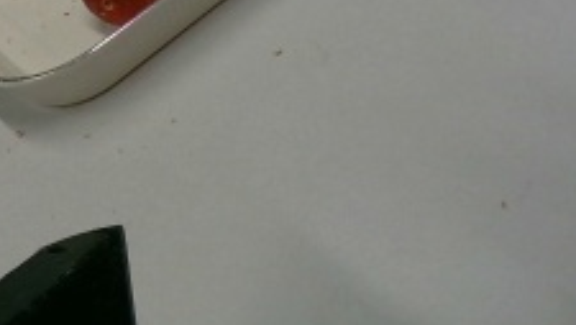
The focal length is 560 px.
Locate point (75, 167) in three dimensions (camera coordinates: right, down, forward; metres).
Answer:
(-0.064, 0.002, 0.177)

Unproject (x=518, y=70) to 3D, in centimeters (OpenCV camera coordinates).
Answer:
(6.5, -2.6, 15.2)

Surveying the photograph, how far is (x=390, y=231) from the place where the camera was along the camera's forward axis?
132 mm

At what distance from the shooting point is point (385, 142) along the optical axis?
0.15 metres

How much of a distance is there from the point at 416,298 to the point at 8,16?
203mm

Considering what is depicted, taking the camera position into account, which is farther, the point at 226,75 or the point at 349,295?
the point at 226,75

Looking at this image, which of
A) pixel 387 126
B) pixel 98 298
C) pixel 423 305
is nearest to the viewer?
pixel 98 298

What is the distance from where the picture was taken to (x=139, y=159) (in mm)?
171

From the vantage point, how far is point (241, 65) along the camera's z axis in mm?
186

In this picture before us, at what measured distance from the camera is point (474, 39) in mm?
164

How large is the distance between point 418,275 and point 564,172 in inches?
1.74

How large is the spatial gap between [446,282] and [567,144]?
4.8cm

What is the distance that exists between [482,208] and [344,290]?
3.8 cm

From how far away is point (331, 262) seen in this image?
13.1 cm

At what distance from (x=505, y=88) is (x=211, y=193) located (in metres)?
0.09

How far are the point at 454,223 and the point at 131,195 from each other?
91mm

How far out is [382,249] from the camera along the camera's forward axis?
0.425 ft

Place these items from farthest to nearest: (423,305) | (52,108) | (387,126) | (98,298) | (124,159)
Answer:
(52,108) > (124,159) > (387,126) > (423,305) > (98,298)

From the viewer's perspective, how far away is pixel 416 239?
0.423 ft

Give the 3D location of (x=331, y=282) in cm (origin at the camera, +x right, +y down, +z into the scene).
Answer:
(1.0, 2.8, 12.8)

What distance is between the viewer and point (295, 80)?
0.17 metres

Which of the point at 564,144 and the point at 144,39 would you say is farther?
the point at 144,39

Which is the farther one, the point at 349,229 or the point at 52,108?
the point at 52,108
